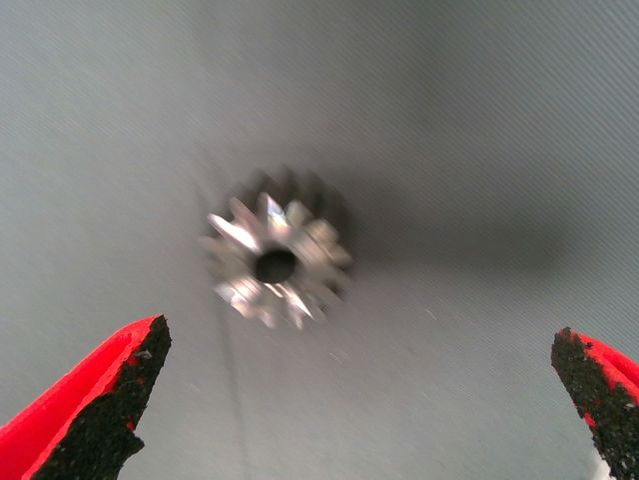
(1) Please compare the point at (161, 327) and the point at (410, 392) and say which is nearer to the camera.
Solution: the point at (161, 327)
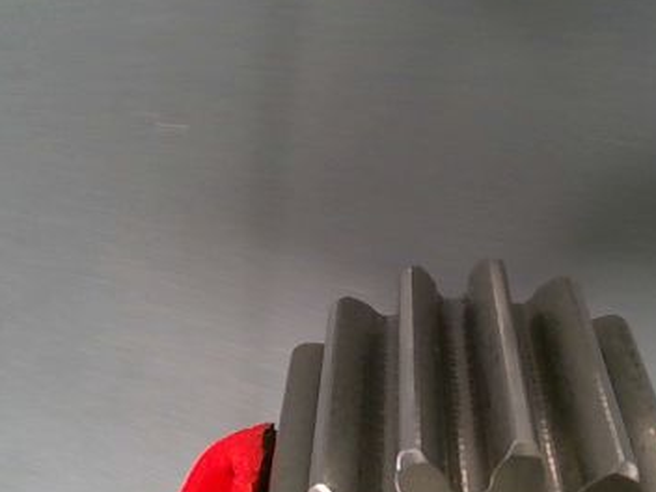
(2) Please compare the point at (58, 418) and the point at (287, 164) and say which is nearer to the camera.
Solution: the point at (287, 164)
